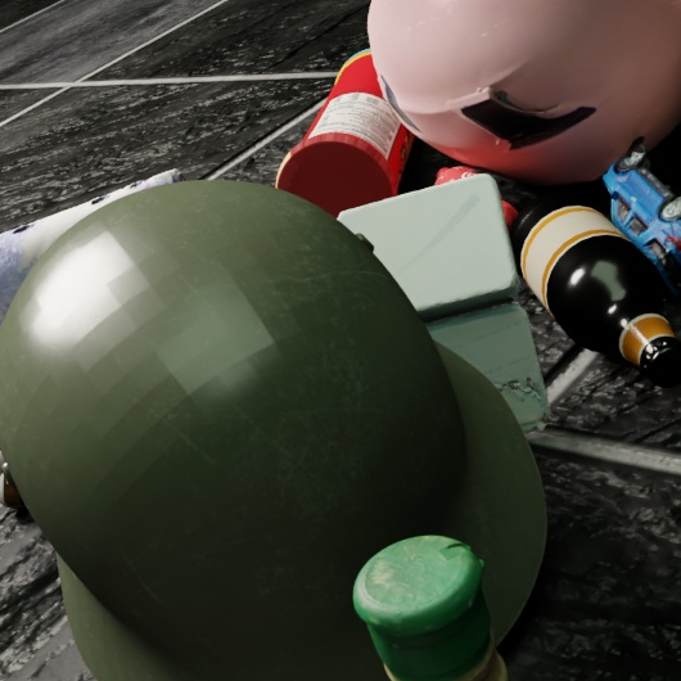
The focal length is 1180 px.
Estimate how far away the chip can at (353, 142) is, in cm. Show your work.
Opposite edges: (369, 51), (283, 190)
Physical size across the view ≈ 12.6 cm
Size in pixels = sqrt((369 - 283)^2 + (190 - 51)^2) = 163 px
Depth = focal length * physical size / size in pixels = 1180 * 12.6 / 163 = 91.2 cm
